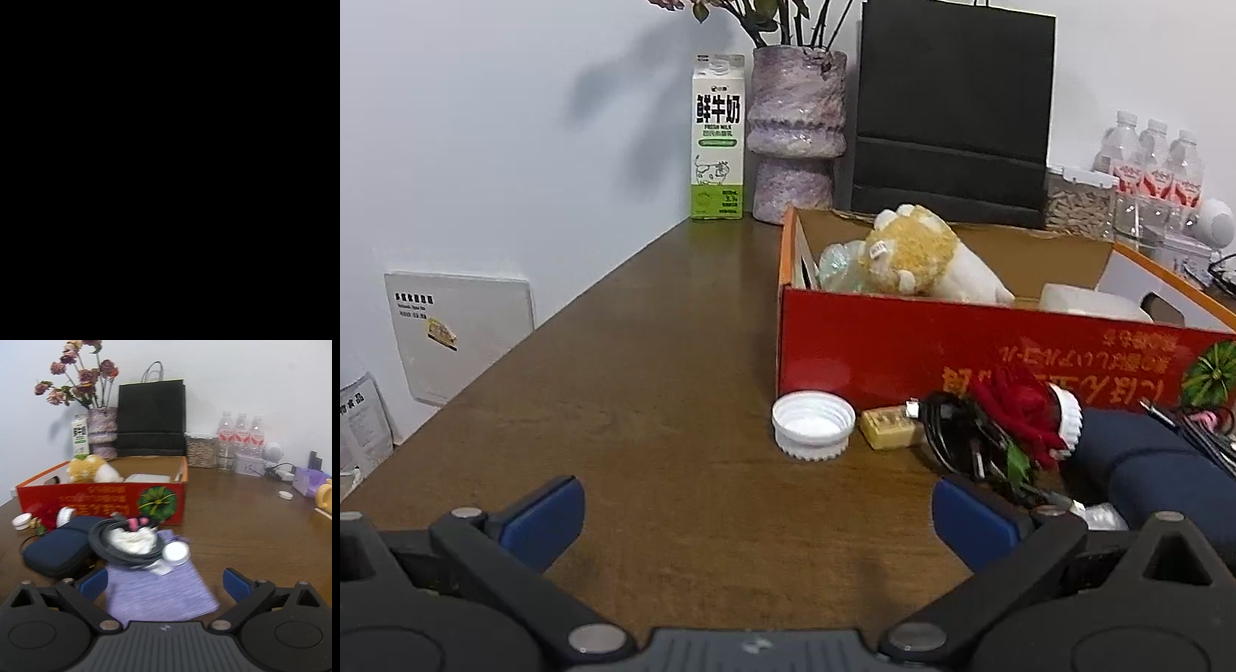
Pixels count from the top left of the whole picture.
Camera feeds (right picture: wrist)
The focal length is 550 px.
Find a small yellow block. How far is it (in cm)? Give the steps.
Position in the image: (892, 427)
Endpoints: (861, 433), (916, 424)
Size in the image = √((916 − 861)² + (433 − 424)²) = 56 px
Real size ≈ 2.9 cm
Distance = focal length × real size / size in the image = 550 × 2.9 / 56 = 28.5 cm
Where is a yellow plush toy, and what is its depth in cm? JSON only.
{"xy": [918, 254], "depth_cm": 37.2}
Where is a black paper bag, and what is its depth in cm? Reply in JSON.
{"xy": [954, 111], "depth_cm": 62.6}
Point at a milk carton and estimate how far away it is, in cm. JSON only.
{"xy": [718, 136], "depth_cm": 71.0}
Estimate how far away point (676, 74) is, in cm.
77.8
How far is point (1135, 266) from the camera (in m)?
0.419
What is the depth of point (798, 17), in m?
0.596
